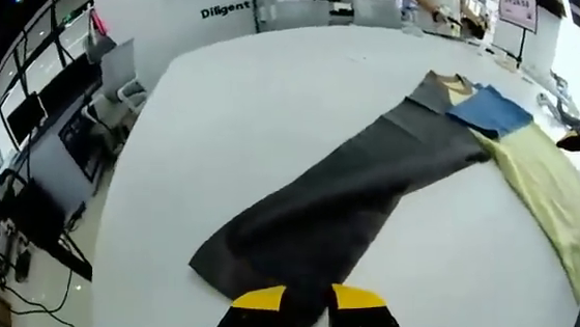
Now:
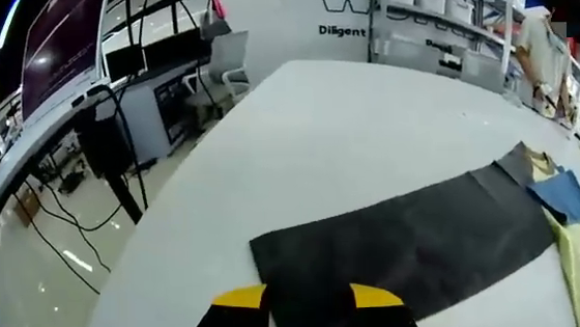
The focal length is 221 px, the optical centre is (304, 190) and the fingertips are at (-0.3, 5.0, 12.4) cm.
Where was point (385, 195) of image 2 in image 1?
[304, 169]
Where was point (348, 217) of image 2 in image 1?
[271, 199]
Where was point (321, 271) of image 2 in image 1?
[266, 264]
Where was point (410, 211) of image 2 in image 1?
[330, 174]
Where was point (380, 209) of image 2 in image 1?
[301, 183]
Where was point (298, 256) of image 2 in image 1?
[240, 259]
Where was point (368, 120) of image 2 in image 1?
[268, 94]
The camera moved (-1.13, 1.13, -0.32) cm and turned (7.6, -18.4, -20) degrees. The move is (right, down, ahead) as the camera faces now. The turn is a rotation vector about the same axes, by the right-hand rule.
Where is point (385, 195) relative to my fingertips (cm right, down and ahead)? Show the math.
Same point in image 1: (304, 169)
Lens distortion: too large to triangulate
Depth by eye ~ 19.2 cm
Right of the camera ~ 7.4 cm
Down from the camera ~ 0.5 cm
From the fingertips = (right, down, depth) - fingertips = (7.4, 0.5, 19.2) - (-0.3, 5.0, 12.4) = (7.7, -4.5, 6.8) cm
Between the fingers? no
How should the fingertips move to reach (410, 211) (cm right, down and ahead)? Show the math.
Same point in image 1: (330, 174)
Lens distortion: too large to triangulate
Depth by eye ~ 17.3 cm
Right of the camera ~ 9.1 cm
Down from the camera ~ 1.8 cm
From the fingertips = (right, down, depth) - fingertips = (9.1, 1.8, 17.3) - (-0.3, 5.0, 12.4) = (9.4, -3.2, 4.9) cm
Between the fingers? no
